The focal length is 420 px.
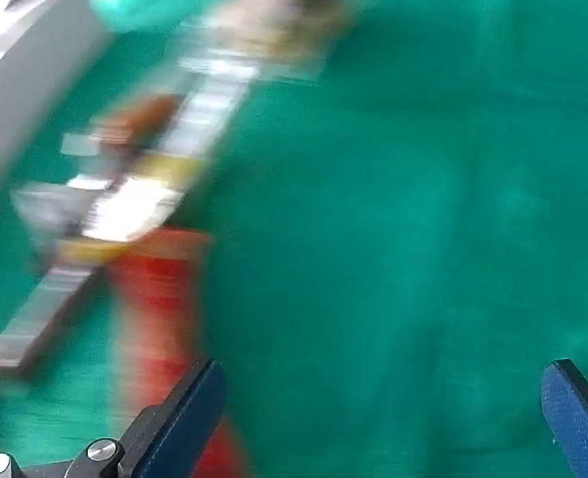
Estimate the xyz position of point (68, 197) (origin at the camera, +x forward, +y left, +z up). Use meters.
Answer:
(0.201, 0.122, 0.022)

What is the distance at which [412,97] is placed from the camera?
21.2 centimetres

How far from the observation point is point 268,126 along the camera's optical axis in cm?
23.5

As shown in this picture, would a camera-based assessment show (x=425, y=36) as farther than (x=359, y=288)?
Yes

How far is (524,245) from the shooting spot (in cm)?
14.9

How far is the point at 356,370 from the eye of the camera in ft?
0.483

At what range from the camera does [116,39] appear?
42.3 centimetres

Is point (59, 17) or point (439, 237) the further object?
point (59, 17)

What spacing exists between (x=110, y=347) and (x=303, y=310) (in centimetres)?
10.3

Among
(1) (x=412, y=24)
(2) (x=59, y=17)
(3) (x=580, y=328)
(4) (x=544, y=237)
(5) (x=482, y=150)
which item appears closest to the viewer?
(3) (x=580, y=328)

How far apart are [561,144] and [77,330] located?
26.7cm

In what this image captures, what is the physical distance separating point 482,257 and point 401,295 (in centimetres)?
3.6

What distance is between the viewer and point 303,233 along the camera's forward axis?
7.39 inches

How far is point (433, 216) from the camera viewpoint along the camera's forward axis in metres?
0.170

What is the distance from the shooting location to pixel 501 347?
13.2 centimetres

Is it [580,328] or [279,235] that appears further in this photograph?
[279,235]

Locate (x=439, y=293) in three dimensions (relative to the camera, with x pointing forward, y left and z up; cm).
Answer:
(15.2, -5.5, -2.1)

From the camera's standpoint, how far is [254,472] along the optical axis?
0.457 ft

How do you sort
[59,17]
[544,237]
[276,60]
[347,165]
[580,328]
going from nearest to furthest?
[580,328] < [544,237] < [347,165] < [276,60] < [59,17]

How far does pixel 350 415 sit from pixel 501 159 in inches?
5.11

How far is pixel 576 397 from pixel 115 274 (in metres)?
0.216

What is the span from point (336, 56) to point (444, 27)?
0.075 metres

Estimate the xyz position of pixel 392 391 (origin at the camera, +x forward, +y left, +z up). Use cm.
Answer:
(13.9, -3.3, -5.4)
